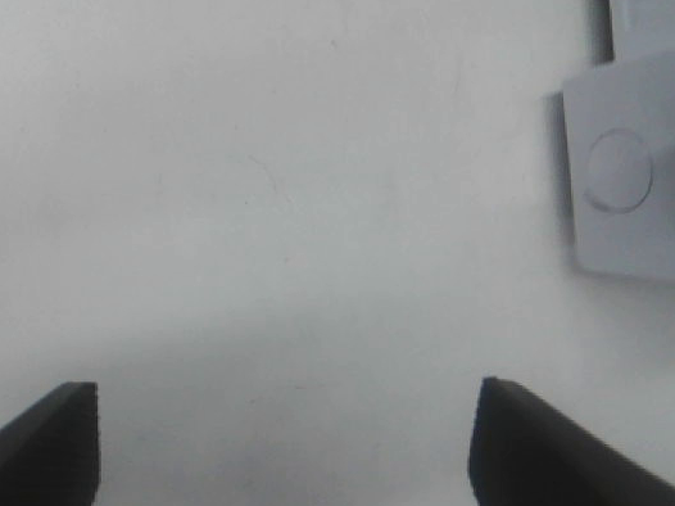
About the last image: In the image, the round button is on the right.
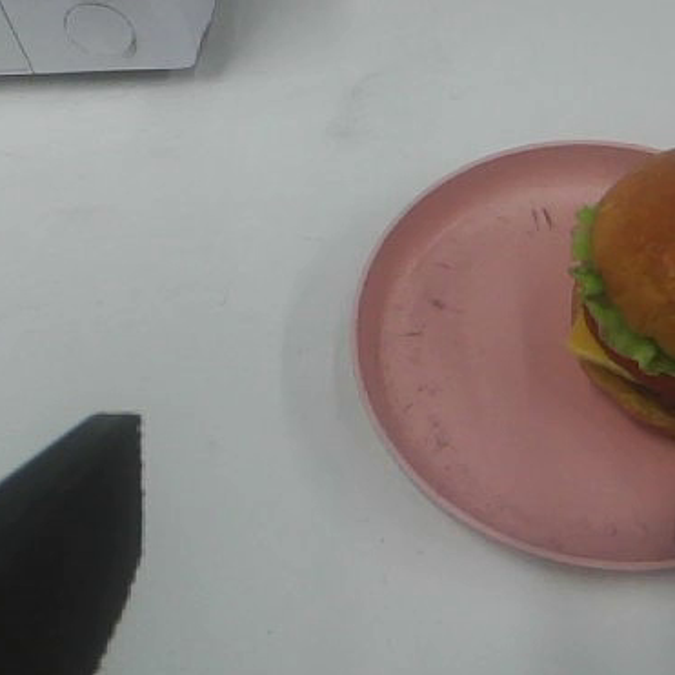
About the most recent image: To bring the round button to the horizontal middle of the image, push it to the right.
